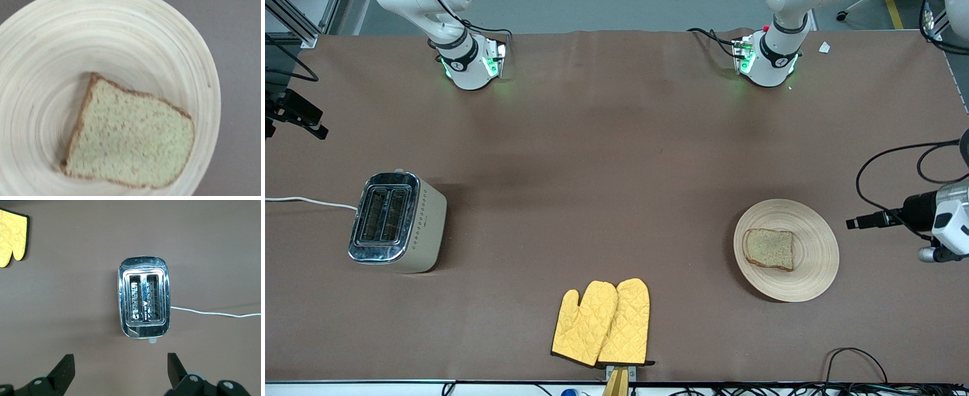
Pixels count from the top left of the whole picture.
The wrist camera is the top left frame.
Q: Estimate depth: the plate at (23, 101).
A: Roughly 334 mm.
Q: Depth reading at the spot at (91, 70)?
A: The spot at (91, 70) sits about 364 mm away.
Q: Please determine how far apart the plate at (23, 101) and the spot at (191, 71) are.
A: 194 mm or so.
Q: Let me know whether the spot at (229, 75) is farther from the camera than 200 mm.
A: Yes.
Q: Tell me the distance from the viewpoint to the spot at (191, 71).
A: It's about 396 mm away.
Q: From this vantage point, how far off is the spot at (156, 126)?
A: It's about 385 mm away.
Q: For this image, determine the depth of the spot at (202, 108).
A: Roughly 409 mm from the viewpoint.
